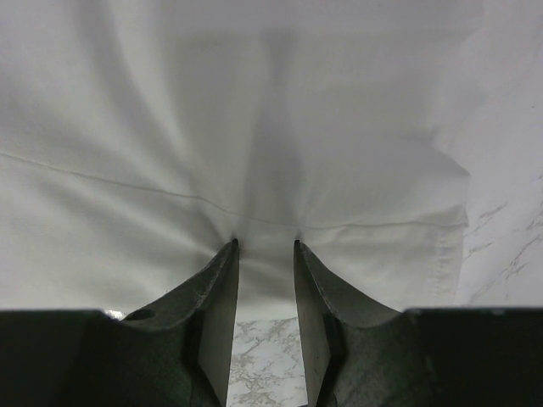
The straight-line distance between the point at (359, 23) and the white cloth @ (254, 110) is 46mm.
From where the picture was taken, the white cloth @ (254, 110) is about 120mm away.
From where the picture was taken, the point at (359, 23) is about 111mm away.
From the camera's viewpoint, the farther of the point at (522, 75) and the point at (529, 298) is the point at (529, 298).
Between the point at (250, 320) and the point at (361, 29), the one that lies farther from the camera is the point at (250, 320).
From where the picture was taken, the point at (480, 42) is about 125mm away.
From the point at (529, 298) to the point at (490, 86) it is 247mm.
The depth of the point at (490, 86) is 138mm.
